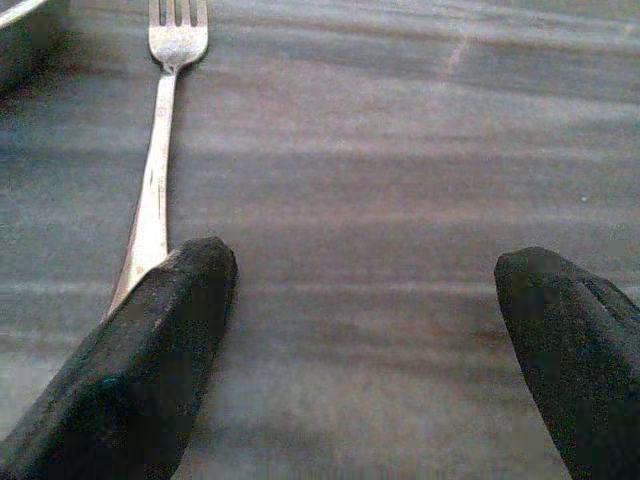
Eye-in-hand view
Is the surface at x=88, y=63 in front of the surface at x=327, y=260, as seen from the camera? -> No.
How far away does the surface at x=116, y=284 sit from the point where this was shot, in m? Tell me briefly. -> 0.098 m or so.
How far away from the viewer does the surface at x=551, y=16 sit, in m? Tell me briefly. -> 0.219 m or so.
